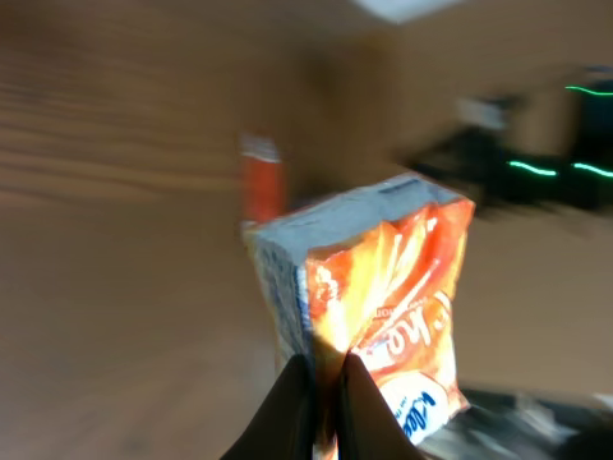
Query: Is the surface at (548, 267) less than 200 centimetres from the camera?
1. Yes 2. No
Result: 1
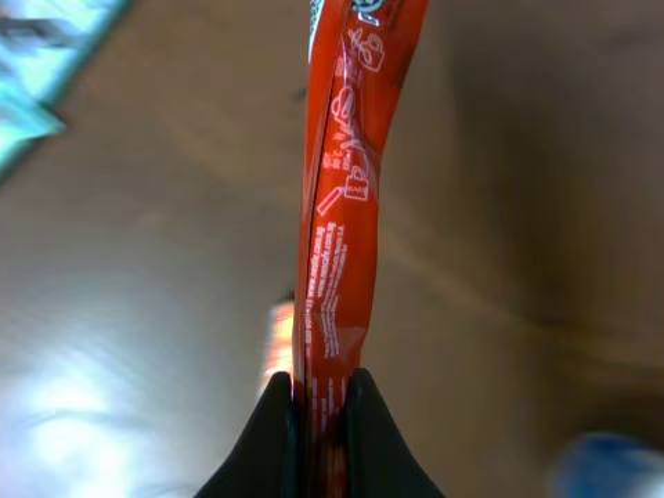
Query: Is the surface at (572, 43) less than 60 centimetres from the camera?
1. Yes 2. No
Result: 1
